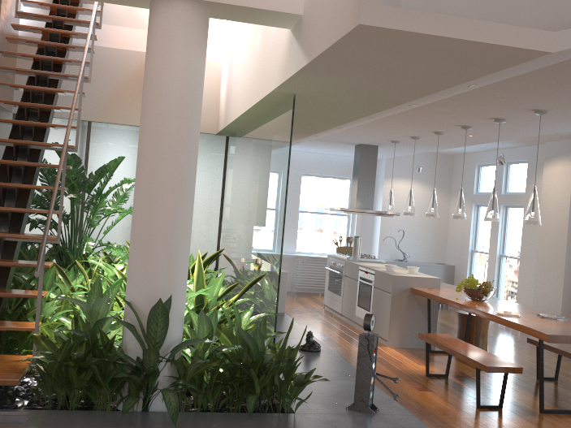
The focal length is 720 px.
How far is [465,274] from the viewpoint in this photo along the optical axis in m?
12.2

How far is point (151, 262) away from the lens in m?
3.87

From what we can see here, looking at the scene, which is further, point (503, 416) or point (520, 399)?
point (520, 399)

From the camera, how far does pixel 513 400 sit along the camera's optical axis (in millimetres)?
6196

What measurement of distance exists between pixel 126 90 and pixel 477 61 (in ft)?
17.6

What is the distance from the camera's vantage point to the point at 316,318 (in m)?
10.0

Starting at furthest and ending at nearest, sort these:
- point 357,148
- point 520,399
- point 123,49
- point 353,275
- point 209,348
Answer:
point 357,148
point 353,275
point 123,49
point 520,399
point 209,348

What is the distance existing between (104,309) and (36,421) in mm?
690

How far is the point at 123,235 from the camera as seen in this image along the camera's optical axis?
8.09m

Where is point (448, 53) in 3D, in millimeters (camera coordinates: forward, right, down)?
(3241, 742, -731)

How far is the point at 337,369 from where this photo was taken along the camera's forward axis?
5.19 meters

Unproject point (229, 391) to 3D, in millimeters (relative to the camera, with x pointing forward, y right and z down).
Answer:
(3970, -306, 970)

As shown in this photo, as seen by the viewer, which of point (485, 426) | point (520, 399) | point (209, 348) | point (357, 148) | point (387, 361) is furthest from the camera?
point (357, 148)

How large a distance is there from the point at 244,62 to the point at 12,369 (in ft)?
11.0

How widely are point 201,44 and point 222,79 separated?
13.1ft

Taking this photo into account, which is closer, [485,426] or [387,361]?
[485,426]

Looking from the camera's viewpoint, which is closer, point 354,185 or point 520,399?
point 520,399

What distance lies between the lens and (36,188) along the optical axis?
5174 mm

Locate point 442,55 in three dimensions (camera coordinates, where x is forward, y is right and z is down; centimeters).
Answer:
(330, 72, -73)

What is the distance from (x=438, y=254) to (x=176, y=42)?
9891 millimetres

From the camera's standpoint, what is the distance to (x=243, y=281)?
247 inches

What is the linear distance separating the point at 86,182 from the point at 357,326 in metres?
4.19

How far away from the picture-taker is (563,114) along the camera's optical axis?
6270mm
